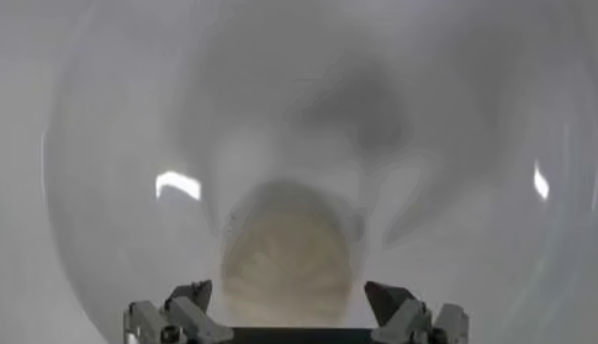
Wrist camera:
<question>I'd like the distance from the camera to the bun located at (289, 262). Answer in m.</question>
<answer>~0.253 m.</answer>
<question>I'd like the distance from the camera to the point at (173, 343). Answer in m.</question>
<answer>~0.139 m.</answer>
<question>I'd like the distance from the camera to the point at (533, 8). Answer in m.</question>
<answer>~0.234 m.</answer>
<question>I'd like the distance from the camera to the bare white plate located at (464, 126). Answer in m.</question>
<answer>~0.248 m.</answer>
<question>I'd like the distance from the camera to the point at (477, 186). Answer in m.</question>
<answer>~0.254 m.</answer>
<question>I'd like the distance from the camera to the point at (273, 239). Answer in m.</question>
<answer>~0.252 m.</answer>
<question>If I drew a straight line from the bun located at (289, 262) to the point at (90, 331), how long would it be (m)?</question>
<answer>~0.149 m.</answer>
